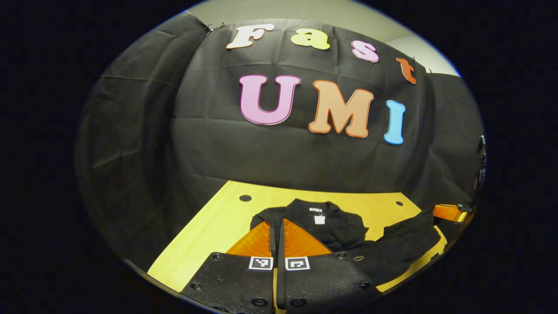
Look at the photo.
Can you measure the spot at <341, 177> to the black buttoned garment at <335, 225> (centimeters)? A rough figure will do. 39 cm
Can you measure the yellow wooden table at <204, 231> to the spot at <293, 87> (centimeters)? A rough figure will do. 76 cm
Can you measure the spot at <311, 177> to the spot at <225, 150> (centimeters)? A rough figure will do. 49 cm
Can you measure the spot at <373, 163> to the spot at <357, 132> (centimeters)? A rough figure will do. 23 cm
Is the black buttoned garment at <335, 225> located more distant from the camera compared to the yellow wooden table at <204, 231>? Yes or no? yes
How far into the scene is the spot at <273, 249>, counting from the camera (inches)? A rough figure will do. 3 in
